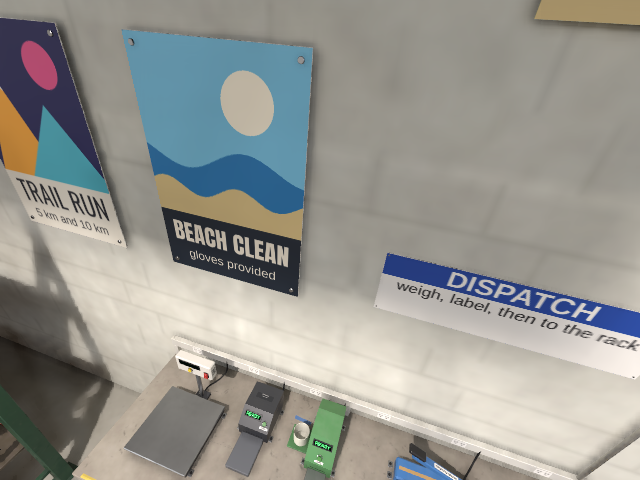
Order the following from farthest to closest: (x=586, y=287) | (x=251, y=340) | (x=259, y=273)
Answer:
(x=251, y=340) → (x=259, y=273) → (x=586, y=287)

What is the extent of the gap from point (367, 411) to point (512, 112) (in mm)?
1595

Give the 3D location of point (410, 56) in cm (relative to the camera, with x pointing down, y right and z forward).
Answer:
(-51.7, 25.5, 83.2)

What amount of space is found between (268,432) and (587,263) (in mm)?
1610

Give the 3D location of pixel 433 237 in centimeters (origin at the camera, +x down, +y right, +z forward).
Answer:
(-0.9, 41.5, 107.8)

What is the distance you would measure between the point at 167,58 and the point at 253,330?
1.327 m

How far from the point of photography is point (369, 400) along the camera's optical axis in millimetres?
1678

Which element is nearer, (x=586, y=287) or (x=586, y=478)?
(x=586, y=287)

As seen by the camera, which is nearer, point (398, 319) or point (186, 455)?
point (398, 319)

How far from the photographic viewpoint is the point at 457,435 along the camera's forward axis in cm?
156.8

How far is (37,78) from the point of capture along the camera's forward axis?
1228 millimetres

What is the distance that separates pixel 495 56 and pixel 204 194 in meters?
1.114

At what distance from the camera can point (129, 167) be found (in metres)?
1.352

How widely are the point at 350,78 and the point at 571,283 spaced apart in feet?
3.307

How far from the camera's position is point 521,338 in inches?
46.18

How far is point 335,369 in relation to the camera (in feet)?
5.352

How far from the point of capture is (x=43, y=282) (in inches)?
84.59

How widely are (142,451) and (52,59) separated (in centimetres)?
180.0

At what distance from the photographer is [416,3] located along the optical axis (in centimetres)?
77.2

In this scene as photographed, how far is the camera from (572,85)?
0.760 metres

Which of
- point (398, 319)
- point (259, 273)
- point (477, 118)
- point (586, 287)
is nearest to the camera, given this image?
point (477, 118)

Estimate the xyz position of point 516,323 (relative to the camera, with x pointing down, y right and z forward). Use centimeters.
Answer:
(32.4, 76.3, 114.6)
